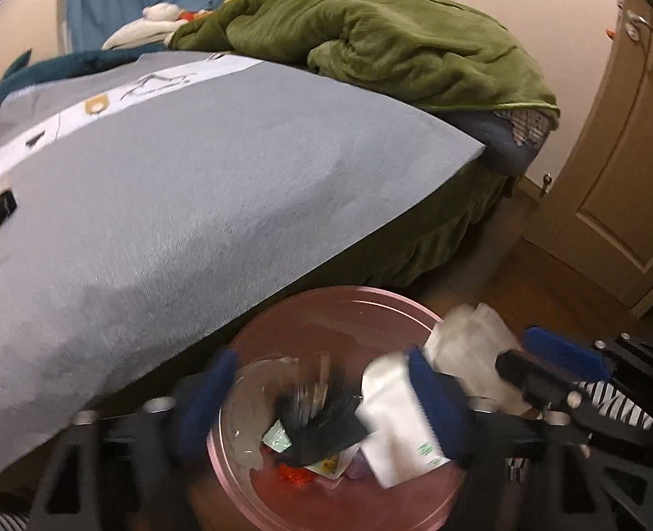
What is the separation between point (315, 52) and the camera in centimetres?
41.5

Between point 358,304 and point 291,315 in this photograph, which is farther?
point 358,304

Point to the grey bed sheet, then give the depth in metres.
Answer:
(194, 196), 0.190 metres

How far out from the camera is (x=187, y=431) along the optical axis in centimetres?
6.1

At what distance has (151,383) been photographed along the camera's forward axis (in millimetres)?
163

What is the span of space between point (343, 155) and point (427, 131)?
0.433 ft

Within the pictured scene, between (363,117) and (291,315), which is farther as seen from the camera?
(363,117)

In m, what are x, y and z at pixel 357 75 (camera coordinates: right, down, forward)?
(0.047, -0.281, 0.347)

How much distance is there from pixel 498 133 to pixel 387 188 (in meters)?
0.244

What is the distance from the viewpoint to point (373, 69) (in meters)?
0.323

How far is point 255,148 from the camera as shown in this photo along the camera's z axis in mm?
238

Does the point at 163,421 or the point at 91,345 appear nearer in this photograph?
the point at 163,421

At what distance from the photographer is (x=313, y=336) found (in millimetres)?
300

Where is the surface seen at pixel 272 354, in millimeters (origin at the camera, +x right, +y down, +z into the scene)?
(-52, 86, 261)

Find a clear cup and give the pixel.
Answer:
(254, 389)

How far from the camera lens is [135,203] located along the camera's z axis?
0.180 meters

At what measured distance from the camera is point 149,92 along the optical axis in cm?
41.4

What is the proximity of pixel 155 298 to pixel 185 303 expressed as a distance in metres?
0.020

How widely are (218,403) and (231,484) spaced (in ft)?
0.440

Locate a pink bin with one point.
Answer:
[275,494]
